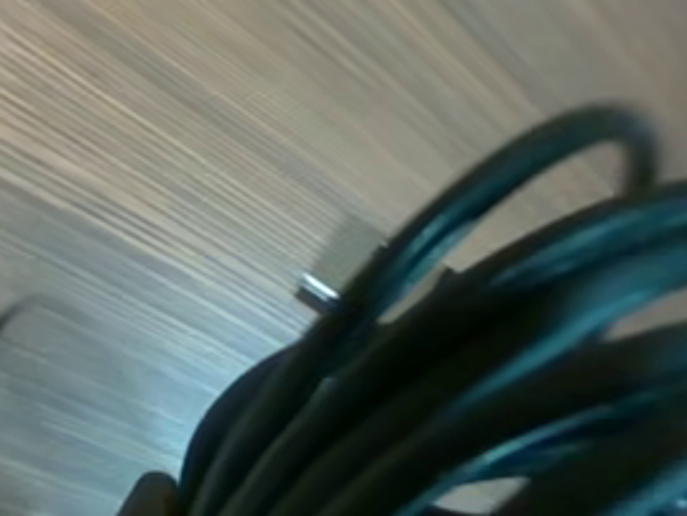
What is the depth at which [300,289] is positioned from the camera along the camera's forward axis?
32.4 cm

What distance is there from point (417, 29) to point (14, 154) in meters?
0.181

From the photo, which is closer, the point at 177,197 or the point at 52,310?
the point at 52,310

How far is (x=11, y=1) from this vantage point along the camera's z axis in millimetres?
234

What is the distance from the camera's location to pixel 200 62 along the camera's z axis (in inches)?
11.07

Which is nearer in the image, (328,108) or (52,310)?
(52,310)

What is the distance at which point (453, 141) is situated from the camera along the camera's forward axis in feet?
1.221

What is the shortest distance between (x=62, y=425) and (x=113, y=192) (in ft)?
0.257

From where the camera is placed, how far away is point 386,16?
1.106 feet

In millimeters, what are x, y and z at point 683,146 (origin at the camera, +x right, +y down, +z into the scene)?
(188, -63, 500)

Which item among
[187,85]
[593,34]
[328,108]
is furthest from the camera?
[593,34]

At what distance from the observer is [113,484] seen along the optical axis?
0.279 metres

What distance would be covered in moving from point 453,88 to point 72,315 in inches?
7.67

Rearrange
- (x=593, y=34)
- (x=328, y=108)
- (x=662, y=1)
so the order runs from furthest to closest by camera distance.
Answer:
(x=662, y=1), (x=593, y=34), (x=328, y=108)

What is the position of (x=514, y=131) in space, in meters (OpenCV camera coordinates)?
(0.077, -0.059, 0.400)

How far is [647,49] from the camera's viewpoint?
465mm

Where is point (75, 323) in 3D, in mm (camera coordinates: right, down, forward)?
(-88, 21, 262)

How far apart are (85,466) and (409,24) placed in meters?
0.215

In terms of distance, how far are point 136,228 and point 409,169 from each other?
0.131 meters

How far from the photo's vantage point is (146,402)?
0.284 meters

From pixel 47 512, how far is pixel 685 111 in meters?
0.406

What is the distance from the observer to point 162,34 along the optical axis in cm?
27.0

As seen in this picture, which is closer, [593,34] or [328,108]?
[328,108]
